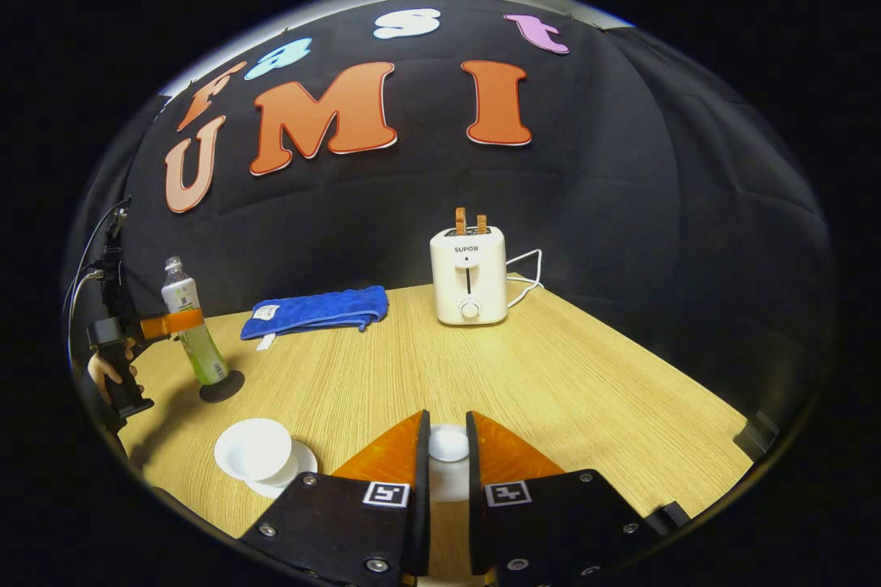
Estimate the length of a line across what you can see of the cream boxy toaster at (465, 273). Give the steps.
Actual size: about 12.6 cm
Opposite edges: (432, 276), (506, 271)
Size in pixels = sqrt((506 - 432)^2 + (276 - 271)^2) = 74 px
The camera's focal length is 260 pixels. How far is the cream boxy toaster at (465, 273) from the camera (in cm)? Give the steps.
Depth = focal length * actual size / size in pixels = 260 * 12.6 / 74 = 44.3 cm
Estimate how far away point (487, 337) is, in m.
0.42
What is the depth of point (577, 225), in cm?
61.4
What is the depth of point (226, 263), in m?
0.55
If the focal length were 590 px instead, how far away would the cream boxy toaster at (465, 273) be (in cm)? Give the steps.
Depth = focal length * actual size / size in pixels = 590 * 12.6 / 74 = 100.5 cm
